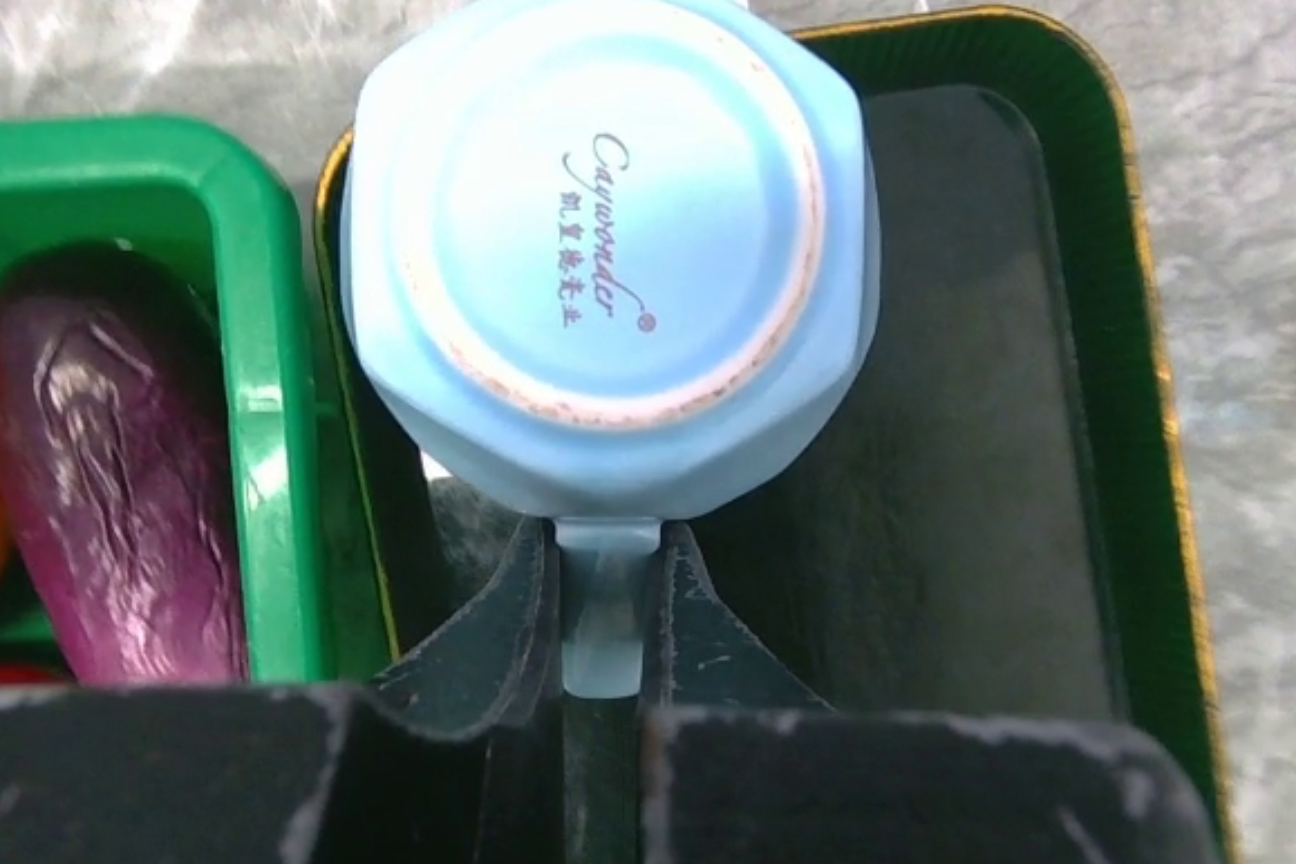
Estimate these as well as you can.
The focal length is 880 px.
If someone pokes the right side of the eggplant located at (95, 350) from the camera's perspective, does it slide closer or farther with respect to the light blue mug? farther
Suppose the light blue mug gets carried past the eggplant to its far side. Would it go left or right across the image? left
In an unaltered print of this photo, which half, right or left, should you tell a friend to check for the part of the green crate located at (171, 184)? left
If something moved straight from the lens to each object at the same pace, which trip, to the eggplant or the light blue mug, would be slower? the eggplant
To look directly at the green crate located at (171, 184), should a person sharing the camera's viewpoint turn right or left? left
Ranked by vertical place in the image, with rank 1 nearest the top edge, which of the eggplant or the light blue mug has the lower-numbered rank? the light blue mug
